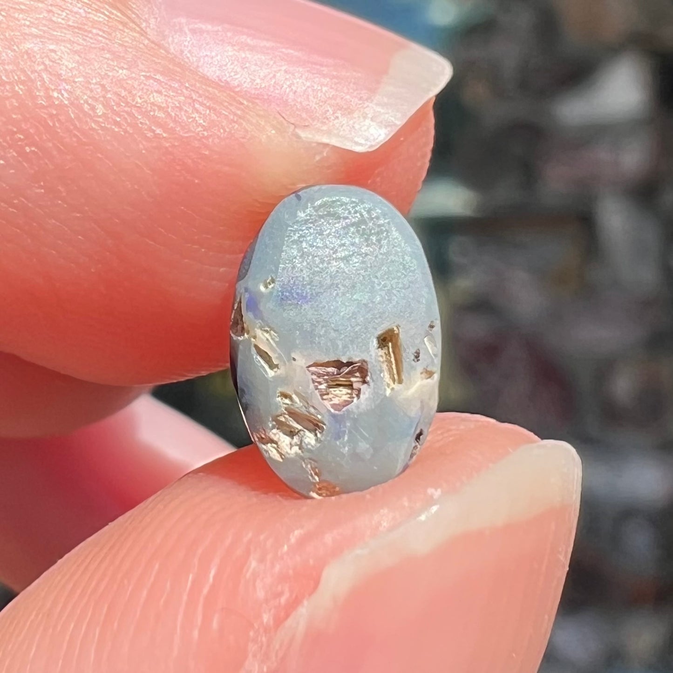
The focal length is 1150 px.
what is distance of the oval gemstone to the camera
about 1.6 in
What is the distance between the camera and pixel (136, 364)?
about 1.9 in
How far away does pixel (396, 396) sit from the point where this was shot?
about 1.6 in
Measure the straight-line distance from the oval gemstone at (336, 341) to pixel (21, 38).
about 0.6 in
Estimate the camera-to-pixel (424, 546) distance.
about 1.6 in
